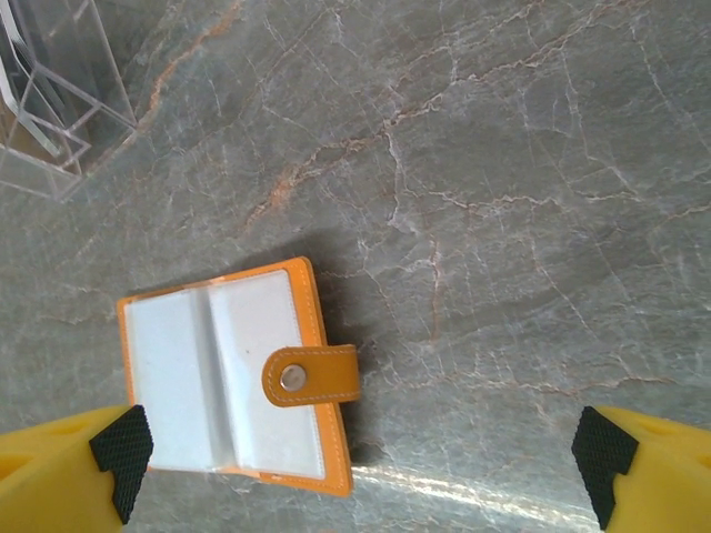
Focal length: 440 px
Q: Along the tool's pointing axis, how far past the tip is the holder @ 228,383? Reply in plain English.
A: Estimated 10.3 cm.
Q: does the tool need to go right to center on the holder @ 228,383
Yes or no?
A: No
